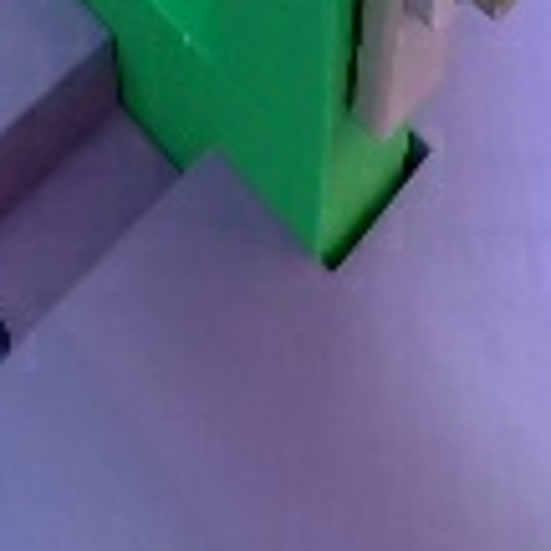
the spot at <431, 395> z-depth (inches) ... 6.1
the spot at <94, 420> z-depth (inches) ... 5.9
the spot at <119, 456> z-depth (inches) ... 5.8
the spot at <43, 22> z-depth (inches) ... 7.3
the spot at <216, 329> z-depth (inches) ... 6.2
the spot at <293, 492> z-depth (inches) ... 5.8
